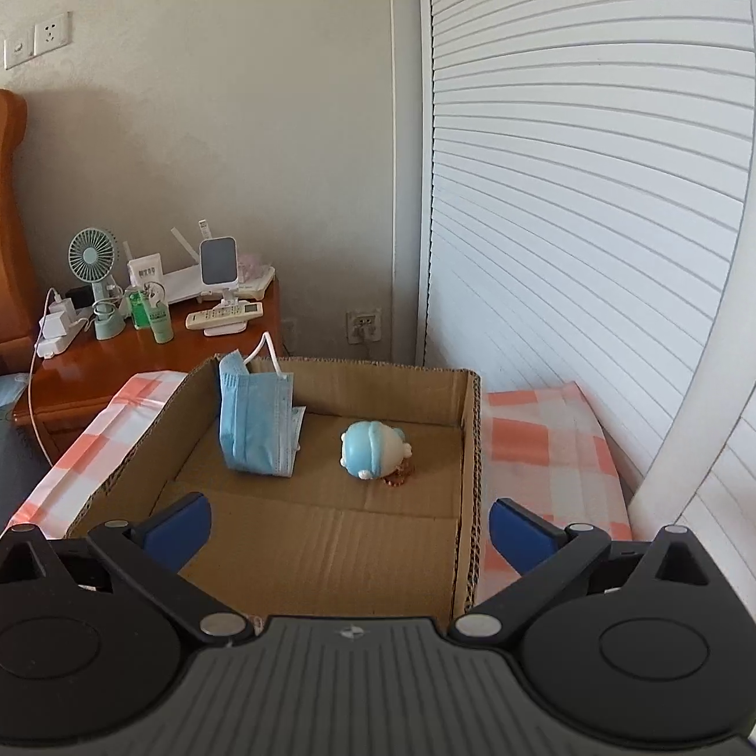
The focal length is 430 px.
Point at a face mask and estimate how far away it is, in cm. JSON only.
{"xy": [261, 423], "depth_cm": 33.9}
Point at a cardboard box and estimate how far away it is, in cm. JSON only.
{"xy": [325, 542], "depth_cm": 30.0}
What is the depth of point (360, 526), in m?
0.31
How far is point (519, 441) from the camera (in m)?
0.39
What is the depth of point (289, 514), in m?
0.32
